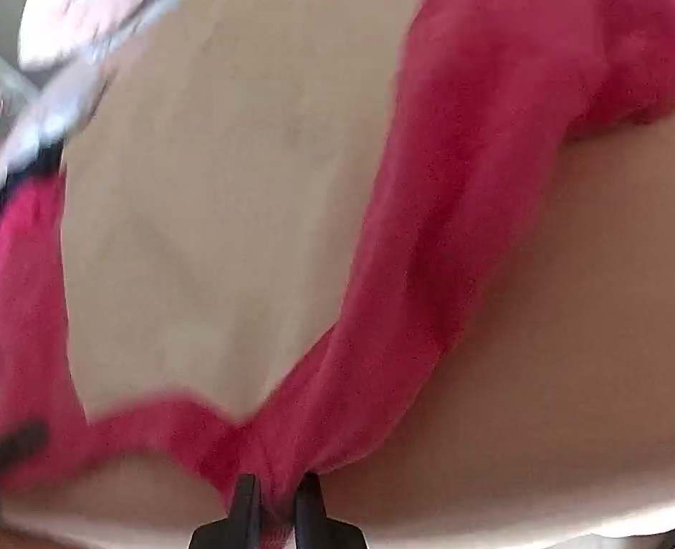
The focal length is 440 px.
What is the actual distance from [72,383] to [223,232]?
0.127m

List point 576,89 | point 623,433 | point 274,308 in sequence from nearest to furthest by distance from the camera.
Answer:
point 623,433, point 576,89, point 274,308

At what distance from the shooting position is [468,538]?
0.374 feet

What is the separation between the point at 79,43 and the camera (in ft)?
2.329

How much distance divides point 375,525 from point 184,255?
0.546 feet

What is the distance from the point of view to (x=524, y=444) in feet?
0.395

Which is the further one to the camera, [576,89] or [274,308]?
[274,308]

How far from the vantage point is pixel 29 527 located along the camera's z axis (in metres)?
0.175

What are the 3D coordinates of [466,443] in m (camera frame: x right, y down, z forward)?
(0.042, 0.051, 0.128)

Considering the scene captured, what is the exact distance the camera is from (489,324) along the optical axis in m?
0.145

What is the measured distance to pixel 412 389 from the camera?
133 millimetres

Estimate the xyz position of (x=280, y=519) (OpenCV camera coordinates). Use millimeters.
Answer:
(-15, 70, 112)

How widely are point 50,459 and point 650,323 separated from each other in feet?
0.965

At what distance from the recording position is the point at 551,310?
13.8 cm

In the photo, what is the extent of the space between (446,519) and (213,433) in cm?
9.7

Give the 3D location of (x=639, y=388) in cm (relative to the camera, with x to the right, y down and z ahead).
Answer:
(9.6, 2.9, 11.3)

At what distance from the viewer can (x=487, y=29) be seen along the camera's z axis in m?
0.156

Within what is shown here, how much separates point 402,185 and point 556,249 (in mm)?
60

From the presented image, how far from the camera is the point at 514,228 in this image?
0.458ft

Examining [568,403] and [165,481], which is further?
[165,481]

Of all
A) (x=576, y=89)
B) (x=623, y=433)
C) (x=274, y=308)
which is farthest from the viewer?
(x=274, y=308)

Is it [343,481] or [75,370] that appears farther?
[75,370]

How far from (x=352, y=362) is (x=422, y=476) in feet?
0.144
